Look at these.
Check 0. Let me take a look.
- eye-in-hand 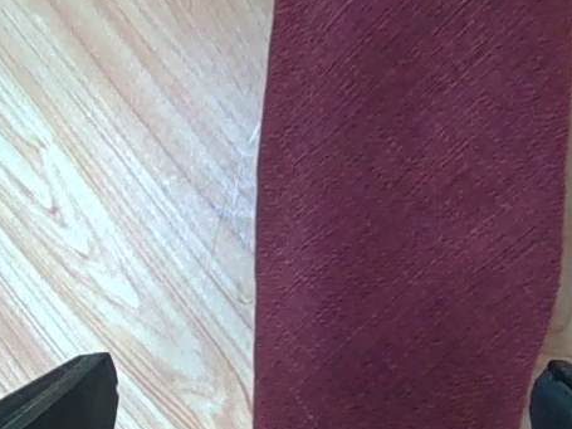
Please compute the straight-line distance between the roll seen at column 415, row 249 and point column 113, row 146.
9.3 centimeters
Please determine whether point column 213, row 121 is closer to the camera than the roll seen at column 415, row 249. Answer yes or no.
no
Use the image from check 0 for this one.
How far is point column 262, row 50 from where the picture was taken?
20.3 centimeters
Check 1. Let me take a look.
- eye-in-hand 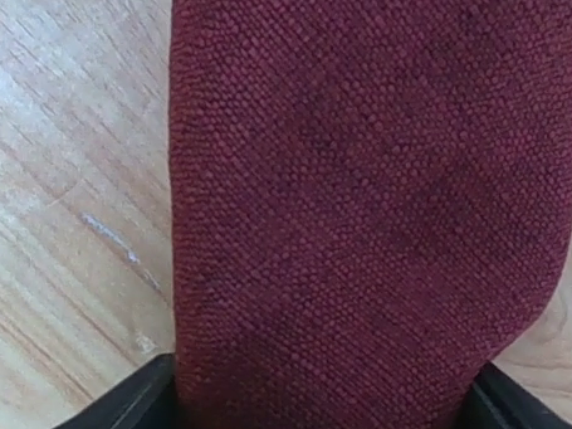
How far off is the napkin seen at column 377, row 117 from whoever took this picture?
11.5 centimeters
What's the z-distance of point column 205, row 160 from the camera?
11.5 centimeters
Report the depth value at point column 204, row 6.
11.4 centimeters
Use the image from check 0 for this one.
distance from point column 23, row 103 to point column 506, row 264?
13.9 centimeters
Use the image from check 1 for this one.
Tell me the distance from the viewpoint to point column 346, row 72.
11.4 centimeters
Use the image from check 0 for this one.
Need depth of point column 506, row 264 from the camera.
16.5 centimeters
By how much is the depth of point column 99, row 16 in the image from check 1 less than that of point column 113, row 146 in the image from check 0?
7.9 centimeters
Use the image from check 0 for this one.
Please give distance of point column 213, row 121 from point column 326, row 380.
7.5 centimeters
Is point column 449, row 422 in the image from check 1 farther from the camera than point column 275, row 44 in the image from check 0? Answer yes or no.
no
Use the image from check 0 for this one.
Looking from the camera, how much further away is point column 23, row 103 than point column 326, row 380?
5.7 centimeters
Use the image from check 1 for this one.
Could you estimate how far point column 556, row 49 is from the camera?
11.9 centimeters
